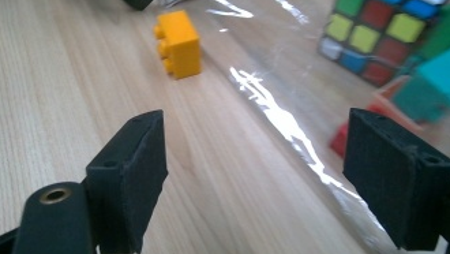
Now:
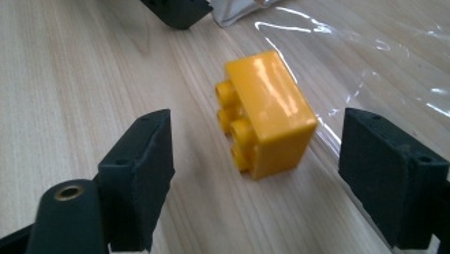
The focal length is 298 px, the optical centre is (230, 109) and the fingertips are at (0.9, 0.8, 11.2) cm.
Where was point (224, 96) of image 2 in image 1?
[156, 32]
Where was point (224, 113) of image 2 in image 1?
[159, 45]
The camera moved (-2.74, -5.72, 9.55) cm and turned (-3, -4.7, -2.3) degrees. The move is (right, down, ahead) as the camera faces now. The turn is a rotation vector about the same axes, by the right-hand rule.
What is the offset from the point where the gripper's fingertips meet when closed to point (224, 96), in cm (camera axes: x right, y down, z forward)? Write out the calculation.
Same point in image 1: (156, 32)
Lens distortion: small
With the camera's turn undone = (156, 32) rotated by (3, 4.7, 2.3) degrees = (184, 14)
Shift in y = 14 - 96 = -82 px
Pixels from centre = 14 - 109 = -95 px
Depth = (focal length * move down - pixels from centre * move ahead) / shift = (298 * (-5.72) - (-95) * 9.55) / (-82) = (-1704.56 - (-907.25)) / (-82) = -797.31 / (-82) = 9.7 cm
Right of the camera = (x - centre x) * depth / focal length = (224 - 230) * 9.7 / 298 = -0.2 cm
Down from the camera = (y - centre y) * depth / focal length = (96 - 109) * 9.7 / 298 = -0.4 cm
From the fingertips = (right, down, depth) - fingertips = (-0.2, -0.4, 9.7) - (0.9, 0.8, 11.2) = (-1.1, -1.2, -1.5) cm
Is that point where the fingertips would close? maybe
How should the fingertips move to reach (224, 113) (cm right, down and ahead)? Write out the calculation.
Same point in image 1: (159, 45)
Lens distortion: small
With the camera's turn undone = (159, 45) rotated by (3, 4.7, 2.3) degrees = (187, 27)
Shift in y = 27 - 113 = -86 px
Pixels from centre = 27 - 109 = -82 px
Depth = (focal length * move down - pixels from centre * move ahead) / shift = (298 * (-5.72) - (-82) * 9.55) / (-86) = (-1704.56 - (-783.1)) / (-86) = -921.46 / (-86) = 10.7 cm
Right of the camera = (x - centre x) * depth / focal length = (224 - 230) * 10.7 / 298 = -0.2 cm
Down from the camera = (y - centre y) * depth / focal length = (113 - 109) * 10.7 / 298 = 0.1 cm
From the fingertips = (right, down, depth) - fingertips = (-0.2, 0.1, 10.7) - (0.9, 0.8, 11.2) = (-1.1, -0.7, -0.5) cm
Is that point where the fingertips would close? yes
